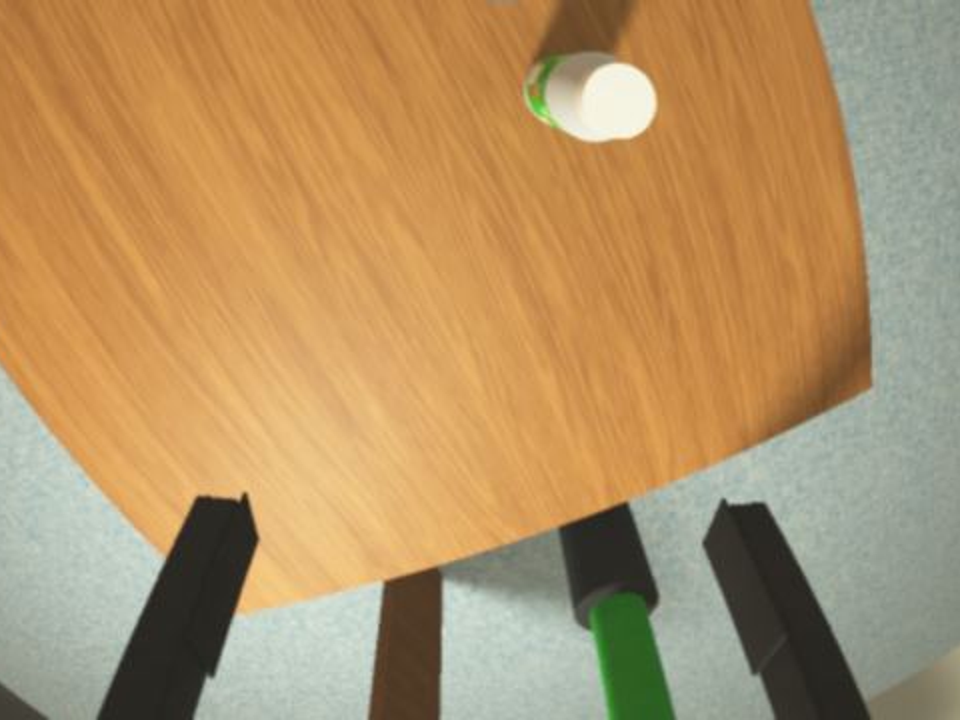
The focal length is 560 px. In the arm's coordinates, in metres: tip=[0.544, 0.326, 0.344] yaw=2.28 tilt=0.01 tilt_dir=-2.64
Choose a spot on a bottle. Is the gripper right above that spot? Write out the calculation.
Bottle: pixel (599, 97)
Spot straight below the gripper: (457, 180)
Offset right in the picture: about 0.050 m
Offset up in the picture: about 0.061 m
Picture right, in the arm's axes = (cos(yaw), sin(yaw)) = (cos(2.28), sin(2.28)) = (-0.651, 0.759)
Picture up, in the arm's axes = (-sin(yaw), cos(yaw)) = (-0.759, -0.651)
Move = offset right * picture right + offset up * picture up = 0.050 * (-0.651, 0.759) + 0.061 * (-0.759, -0.651) = (-0.079, -0.002) m
New position = tip + move = (0.544, 0.326) + (-0.079, -0.002) = (0.465, 0.324) m
Distance to move = sqrt((-0.079)^2 + (-0.002)^2) = 0.079 m
Lined up (within 0.02 m)? 0.079 >= 0.02, so no
